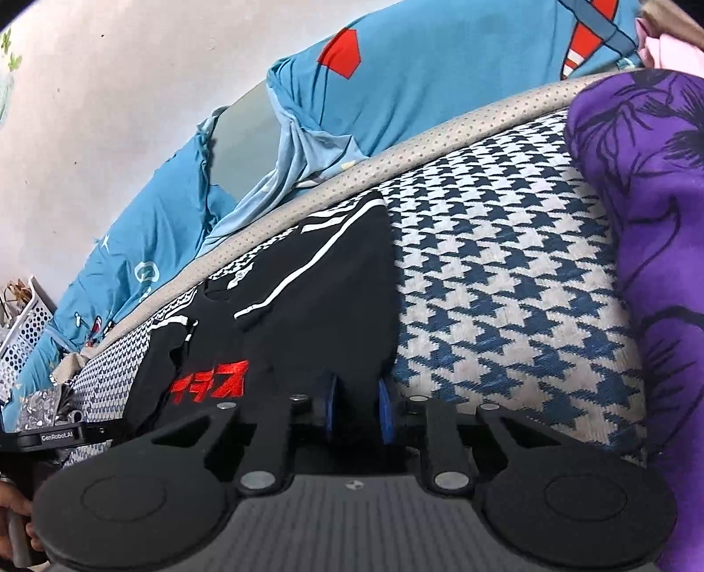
Operator: Which one is deeper in the image, the surface at (608, 423) or the surface at (583, 360)? Return JSON.
Robot: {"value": "surface at (583, 360)"}
Operator: Which one is deeper in the image, the surface at (332, 95) or the surface at (280, 210)? Return JSON.
Robot: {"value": "surface at (280, 210)"}
Operator: Which one is deeper in the image, the surface at (491, 191) or the surface at (225, 279)? Return JSON.
Robot: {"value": "surface at (225, 279)"}
